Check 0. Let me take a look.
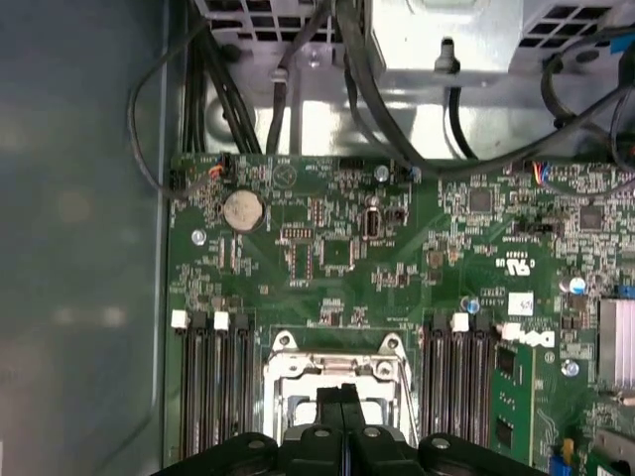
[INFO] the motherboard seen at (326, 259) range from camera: 0.205 meters
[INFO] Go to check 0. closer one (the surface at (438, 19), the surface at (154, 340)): The surface at (438, 19)
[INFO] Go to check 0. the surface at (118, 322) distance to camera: 0.163 meters
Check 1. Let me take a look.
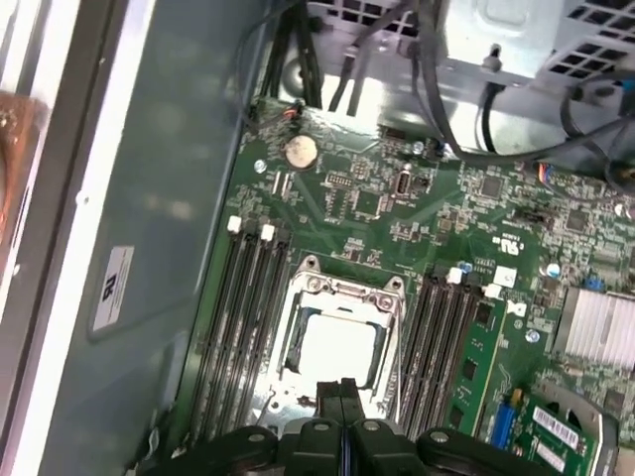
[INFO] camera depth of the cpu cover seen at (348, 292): 0.245 meters
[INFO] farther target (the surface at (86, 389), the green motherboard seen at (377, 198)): The green motherboard seen at (377, 198)
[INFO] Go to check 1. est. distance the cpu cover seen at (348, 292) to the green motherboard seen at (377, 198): 0.062 meters
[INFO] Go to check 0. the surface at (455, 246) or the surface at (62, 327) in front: The surface at (62, 327)
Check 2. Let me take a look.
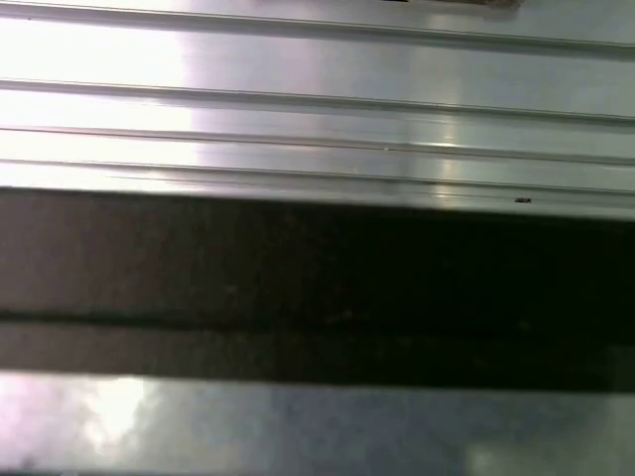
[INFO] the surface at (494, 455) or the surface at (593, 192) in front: The surface at (494, 455)
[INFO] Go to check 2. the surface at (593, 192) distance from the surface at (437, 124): 0.094 meters
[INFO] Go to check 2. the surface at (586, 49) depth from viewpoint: 0.207 meters
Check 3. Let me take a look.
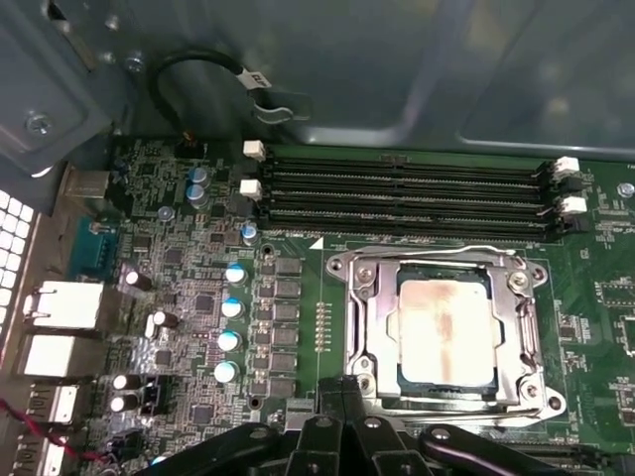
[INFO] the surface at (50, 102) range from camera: 0.123 meters
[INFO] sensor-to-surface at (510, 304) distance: 0.172 meters
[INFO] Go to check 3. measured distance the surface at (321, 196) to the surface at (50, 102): 0.111 meters
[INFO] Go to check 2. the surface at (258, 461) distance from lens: 0.168 meters
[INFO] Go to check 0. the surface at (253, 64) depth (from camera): 0.223 meters
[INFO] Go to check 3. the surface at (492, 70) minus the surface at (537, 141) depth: -0.042 meters
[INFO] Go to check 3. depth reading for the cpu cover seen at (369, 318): 0.169 meters
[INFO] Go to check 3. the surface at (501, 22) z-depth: 0.129 meters
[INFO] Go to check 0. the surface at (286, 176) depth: 0.206 meters
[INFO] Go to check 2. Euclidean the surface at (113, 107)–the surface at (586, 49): 0.250 meters
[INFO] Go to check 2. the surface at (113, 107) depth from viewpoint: 0.201 meters
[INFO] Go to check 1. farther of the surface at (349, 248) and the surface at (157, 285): The surface at (349, 248)
